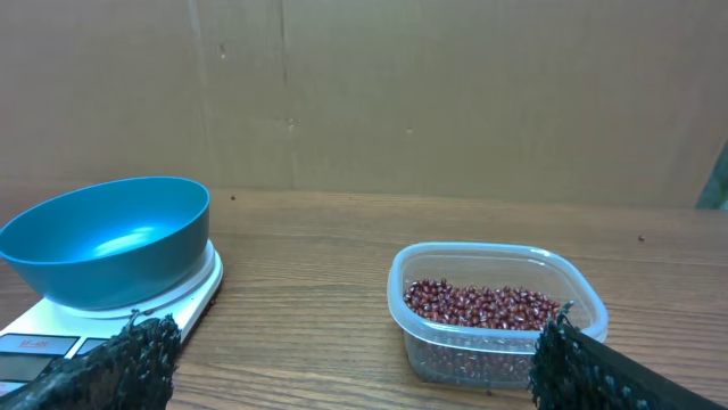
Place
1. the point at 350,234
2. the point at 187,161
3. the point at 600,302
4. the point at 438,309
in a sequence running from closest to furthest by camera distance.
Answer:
the point at 600,302 → the point at 438,309 → the point at 350,234 → the point at 187,161

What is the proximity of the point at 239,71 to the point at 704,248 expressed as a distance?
27.48 inches

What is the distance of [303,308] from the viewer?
374 millimetres

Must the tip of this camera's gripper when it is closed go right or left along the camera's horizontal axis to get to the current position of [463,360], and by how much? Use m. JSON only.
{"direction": "right", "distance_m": 0.074}

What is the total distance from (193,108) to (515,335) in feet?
1.885

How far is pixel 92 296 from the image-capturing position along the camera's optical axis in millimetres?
294

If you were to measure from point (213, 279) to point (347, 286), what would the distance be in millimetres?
140

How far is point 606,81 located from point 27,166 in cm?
98.9

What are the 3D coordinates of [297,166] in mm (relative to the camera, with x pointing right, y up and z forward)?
(-107, 61, 628)

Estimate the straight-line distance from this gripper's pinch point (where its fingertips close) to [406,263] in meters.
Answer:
0.239

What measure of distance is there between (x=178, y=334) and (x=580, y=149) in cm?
62.3

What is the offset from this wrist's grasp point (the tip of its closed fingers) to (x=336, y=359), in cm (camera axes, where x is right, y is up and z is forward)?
(-2.1, -9.9, 22.1)

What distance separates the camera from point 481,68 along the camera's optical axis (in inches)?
21.08

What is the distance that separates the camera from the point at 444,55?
0.532 m

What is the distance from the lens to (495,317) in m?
0.309

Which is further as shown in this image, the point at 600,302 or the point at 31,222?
the point at 31,222

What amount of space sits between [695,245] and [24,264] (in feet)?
2.381

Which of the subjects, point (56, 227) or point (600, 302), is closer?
point (600, 302)

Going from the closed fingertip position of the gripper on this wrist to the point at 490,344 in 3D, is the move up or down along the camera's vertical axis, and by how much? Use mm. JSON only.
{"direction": "down", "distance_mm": 59}

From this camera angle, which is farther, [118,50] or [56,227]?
[118,50]

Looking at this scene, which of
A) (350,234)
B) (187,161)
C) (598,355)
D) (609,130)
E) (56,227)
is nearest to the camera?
(598,355)

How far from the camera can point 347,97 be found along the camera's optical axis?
572 millimetres

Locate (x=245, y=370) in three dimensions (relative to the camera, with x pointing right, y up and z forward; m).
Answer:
(-0.096, -0.139, 0.305)

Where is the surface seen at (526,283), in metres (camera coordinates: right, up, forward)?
(0.153, -0.074, 0.341)

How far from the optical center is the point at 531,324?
0.989 ft

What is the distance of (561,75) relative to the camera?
1.732 ft

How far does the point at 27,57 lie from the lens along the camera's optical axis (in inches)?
23.40
